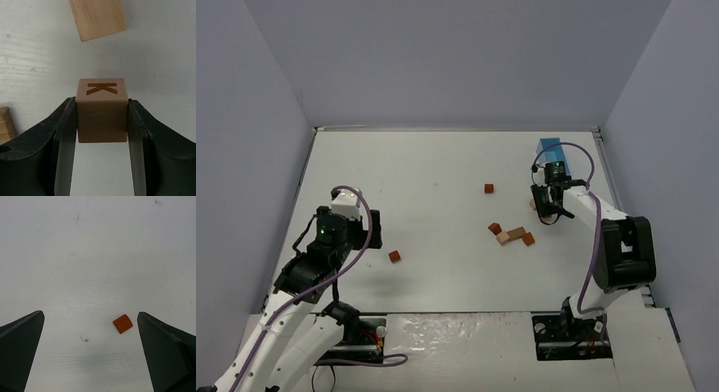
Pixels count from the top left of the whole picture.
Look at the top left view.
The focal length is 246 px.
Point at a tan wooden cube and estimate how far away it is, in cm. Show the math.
Pixel: (102, 119)
Endpoints: (101, 79), (102, 142)
Size in the image = √((102 - 101)² + (142 - 79)²) = 63 px
Physical size ≈ 3.9 cm
Distance = focal length · physical size / size in the image = 246 · 3.9 / 63 = 15.2 cm
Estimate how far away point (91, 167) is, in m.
0.221
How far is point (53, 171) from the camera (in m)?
0.080
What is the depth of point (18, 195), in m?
0.057
